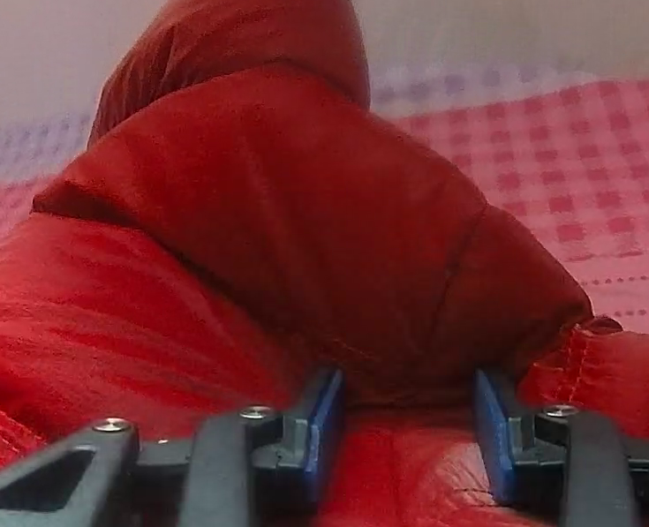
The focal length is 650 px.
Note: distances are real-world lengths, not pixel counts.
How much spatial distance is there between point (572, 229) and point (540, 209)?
0.02 metres

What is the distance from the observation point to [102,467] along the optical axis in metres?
0.08

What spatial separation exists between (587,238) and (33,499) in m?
0.31

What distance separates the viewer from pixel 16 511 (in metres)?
0.07

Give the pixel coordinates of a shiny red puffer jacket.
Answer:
[239,242]

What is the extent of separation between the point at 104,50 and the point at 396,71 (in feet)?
0.87

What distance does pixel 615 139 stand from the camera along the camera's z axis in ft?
1.25

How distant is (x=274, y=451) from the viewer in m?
0.10

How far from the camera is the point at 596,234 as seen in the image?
324 mm

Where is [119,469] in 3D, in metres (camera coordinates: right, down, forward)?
(-0.027, 0.027, 0.081)

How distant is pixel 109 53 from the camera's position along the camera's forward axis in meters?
0.54

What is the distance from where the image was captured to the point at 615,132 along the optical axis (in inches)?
15.08

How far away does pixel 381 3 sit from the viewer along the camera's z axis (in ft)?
1.45

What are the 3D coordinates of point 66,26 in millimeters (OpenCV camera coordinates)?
(-239, -209, 534)
